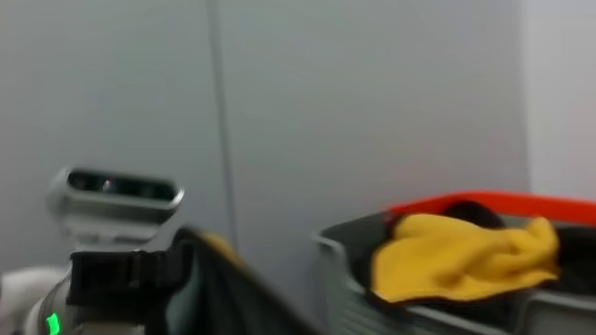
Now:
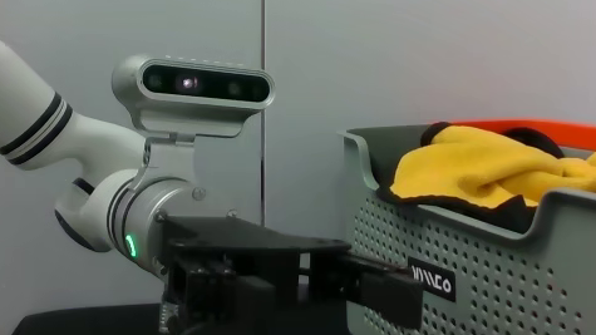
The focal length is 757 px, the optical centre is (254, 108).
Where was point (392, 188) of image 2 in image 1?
[378, 293]
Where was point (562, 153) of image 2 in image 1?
[503, 223]
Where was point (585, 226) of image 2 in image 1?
[562, 326]
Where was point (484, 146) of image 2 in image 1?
[445, 236]
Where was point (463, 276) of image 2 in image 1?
out of view
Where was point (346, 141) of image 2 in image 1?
[322, 246]
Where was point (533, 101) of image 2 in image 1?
[465, 170]
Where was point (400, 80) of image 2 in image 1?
[351, 170]
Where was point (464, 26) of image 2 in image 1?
[400, 114]
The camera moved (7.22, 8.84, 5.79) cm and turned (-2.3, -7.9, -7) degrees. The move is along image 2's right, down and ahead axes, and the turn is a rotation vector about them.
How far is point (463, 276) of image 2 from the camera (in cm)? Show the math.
In image 1: out of view, so can't triangulate
Depth ≈ 53.0 cm
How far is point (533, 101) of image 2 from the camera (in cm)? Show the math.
In image 1: (465, 170)
Lens distortion: small
Without the rotation = (465, 170) rotated by (2.3, 7.9, 7) degrees = (574, 175)
Parallax in y = 175 - 101 = 74 px
Pixels from centre = 175 - 108 = 67 px
Depth = (focal length · move down - pixels from centre · move ahead) / parallax = (757 · 8.84 - 67 · 5.79) / 74 = (6691.88 - 387.93) / 74 = 6303.95 / 74 = 85.2 cm
